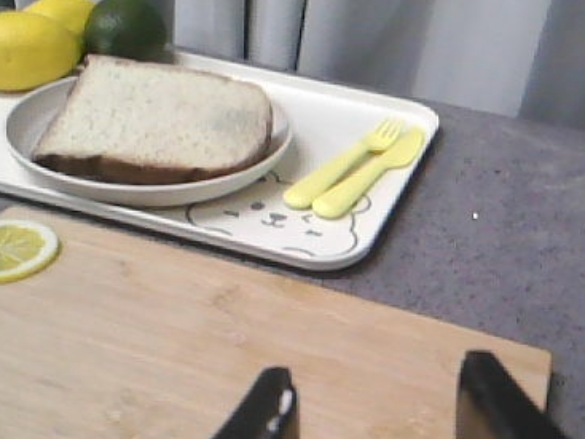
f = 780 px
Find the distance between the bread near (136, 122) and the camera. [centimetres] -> 51.9cm.
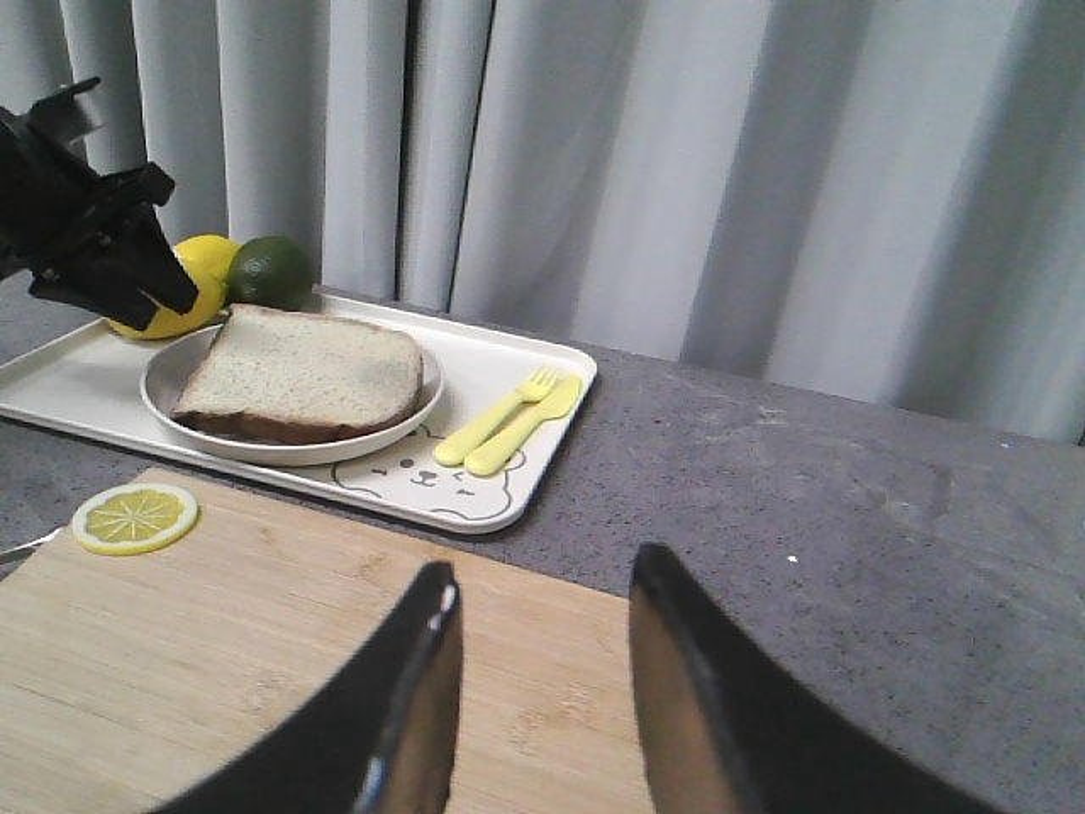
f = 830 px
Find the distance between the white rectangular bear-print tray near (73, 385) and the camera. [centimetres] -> 58.1cm.
